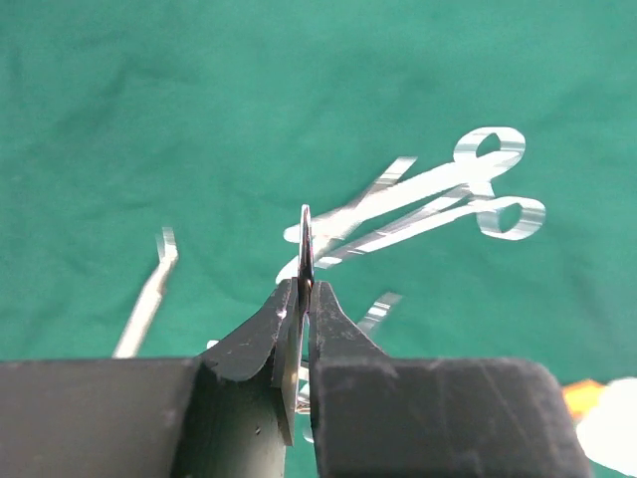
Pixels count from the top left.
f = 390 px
How far from the camera would you say the surface at <15, 423> is, in mm? Roughly 30 millimeters
So how far away from us is the surface at <343, 300> in this picture, in mm? Roughly 233 millimeters
What's the depth to the surface at <212, 85>, in mm? Roughly 191 millimeters
I'd like to know which is nearer the camera: the surface at <334, 220> or the surface at <338, 50>. The surface at <338, 50>
What distance separates the surface at <292, 340> from the camera, in mm? Roughly 106 millimeters
Could you work out the distance between the surface at <338, 50> and the surface at <580, 292>, in mm? Roughly 198 millimeters
